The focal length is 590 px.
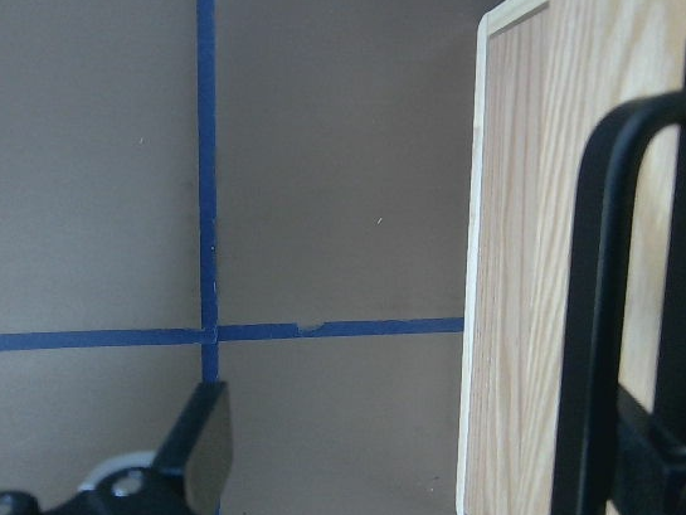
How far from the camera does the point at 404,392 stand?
392 mm

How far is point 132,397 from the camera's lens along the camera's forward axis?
36.5 cm

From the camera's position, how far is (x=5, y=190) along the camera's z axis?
337 mm

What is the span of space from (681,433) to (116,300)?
30.4cm

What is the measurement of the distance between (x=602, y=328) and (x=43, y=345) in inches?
13.06

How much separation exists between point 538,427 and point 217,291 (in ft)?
0.654

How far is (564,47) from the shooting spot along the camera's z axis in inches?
10.05

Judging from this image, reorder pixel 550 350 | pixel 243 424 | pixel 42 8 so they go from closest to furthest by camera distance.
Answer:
pixel 550 350 → pixel 42 8 → pixel 243 424

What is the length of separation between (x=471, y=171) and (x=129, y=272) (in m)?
0.221

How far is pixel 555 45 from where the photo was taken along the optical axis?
0.858ft

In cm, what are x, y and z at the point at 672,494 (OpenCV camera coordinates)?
(5.9, 4.2, 10.4)

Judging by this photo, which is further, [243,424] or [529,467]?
[243,424]

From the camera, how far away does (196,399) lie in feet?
0.442

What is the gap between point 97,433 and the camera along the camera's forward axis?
365 mm

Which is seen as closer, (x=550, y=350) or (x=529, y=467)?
(x=550, y=350)

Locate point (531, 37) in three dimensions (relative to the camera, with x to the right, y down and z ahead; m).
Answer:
(0.096, -0.112, 0.296)

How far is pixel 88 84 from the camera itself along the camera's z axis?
13.20 inches

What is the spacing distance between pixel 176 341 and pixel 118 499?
0.905ft

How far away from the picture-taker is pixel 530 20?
0.981 feet

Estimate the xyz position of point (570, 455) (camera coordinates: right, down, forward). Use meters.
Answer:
(0.048, 0.042, 0.123)

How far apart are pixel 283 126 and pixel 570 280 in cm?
26.2

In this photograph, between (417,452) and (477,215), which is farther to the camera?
(417,452)

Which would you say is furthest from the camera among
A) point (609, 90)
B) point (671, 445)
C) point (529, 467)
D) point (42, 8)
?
point (42, 8)
